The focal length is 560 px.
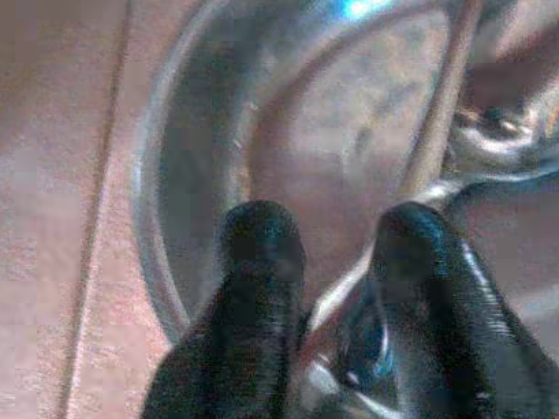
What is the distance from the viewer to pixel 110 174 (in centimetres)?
17.5

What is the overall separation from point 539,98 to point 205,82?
8.8cm

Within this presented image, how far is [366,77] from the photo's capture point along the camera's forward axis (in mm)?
160

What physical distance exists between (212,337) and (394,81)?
0.110 meters

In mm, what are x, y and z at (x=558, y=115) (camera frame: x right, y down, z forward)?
(67, -23, 129)

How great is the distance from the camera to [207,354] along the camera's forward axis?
0.067 m

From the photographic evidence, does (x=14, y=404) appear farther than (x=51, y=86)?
No

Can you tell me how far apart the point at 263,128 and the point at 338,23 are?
3.9 centimetres

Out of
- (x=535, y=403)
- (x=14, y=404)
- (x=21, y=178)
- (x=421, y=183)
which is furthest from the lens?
(x=21, y=178)

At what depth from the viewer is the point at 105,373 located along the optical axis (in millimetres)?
153

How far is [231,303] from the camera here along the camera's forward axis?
73 millimetres

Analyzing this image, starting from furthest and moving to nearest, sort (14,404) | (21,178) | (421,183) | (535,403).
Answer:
1. (21,178)
2. (14,404)
3. (421,183)
4. (535,403)

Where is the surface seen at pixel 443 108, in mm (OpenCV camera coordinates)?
(41, -25, 136)

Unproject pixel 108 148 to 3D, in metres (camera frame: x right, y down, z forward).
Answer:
(-0.055, -0.020, 0.179)

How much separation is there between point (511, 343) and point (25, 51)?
0.201 meters

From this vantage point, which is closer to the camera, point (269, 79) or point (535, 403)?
point (535, 403)

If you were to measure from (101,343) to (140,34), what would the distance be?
0.106 meters

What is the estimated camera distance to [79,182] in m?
0.178

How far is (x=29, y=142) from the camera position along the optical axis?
0.190 meters

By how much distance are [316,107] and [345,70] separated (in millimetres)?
14

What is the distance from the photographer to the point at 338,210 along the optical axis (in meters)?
0.144

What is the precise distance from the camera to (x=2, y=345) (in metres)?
0.164

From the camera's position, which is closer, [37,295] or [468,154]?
[468,154]
